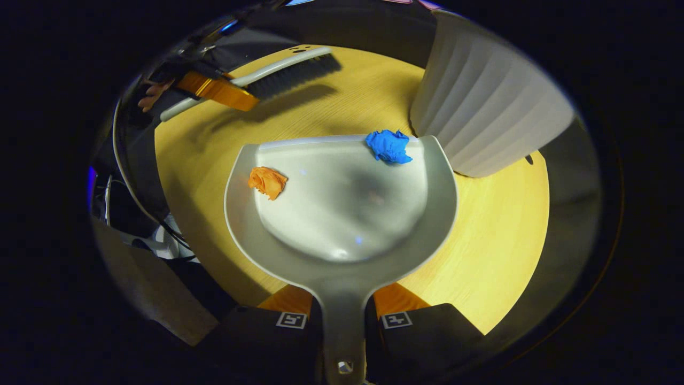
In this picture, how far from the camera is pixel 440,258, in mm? Roughly 166 millimeters.
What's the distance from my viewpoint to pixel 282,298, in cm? Roughly 9.1 centimeters.
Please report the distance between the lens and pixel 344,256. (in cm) Roughly 14.5 centimeters.
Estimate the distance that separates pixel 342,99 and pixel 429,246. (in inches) Roughly 11.1 inches.
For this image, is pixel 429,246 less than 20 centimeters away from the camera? Yep.
